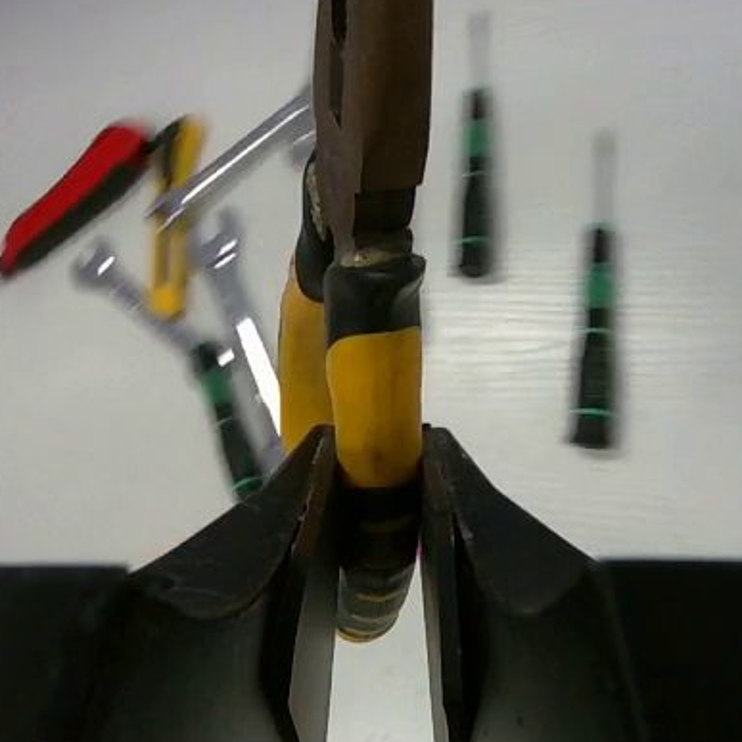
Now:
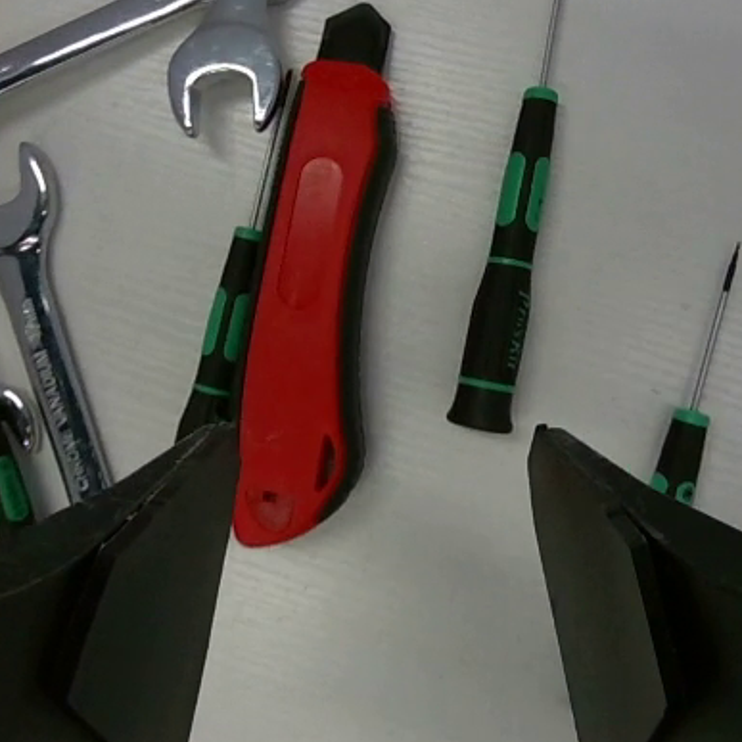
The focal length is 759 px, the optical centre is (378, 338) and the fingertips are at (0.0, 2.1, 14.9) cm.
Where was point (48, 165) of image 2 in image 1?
[233, 217]
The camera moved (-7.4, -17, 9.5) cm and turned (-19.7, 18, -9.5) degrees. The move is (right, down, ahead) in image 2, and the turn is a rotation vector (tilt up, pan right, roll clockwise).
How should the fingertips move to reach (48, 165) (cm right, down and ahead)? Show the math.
In image 1: (233, 217)
Lens distortion: small
Without the rotation = (233, 217) rotated by (19.7, -18, 9.5) degrees = (-29, -170)
Parallax in y = -170 - 165 = -335 px
Pixels from centre = -170 - 338 = -508 px
Depth = (focal length * move down - pixels from centre * move ahead) / parallax = (759 * (-17) - (-508) * 9.5) / (-335) = (-12903 - (-4826)) / (-335) = -8077 / (-335) = 24.1 cm
Right of the camera = (x - centre x) * depth / focal length = (48 - 378) * 24.1 / 759 = -10.5 cm
Down from the camera = (y - centre y) * depth / focal length = (165 - 338) * 24.1 / 759 = -5.5 cm
From the fingertips = (right, down, depth) - fingertips = (-10.5, -5.5, 24.1) - (0.0, 2.1, 14.9) = (-10.5, -7.6, 9.2) cm
Would closing now pinch that exact spot? no
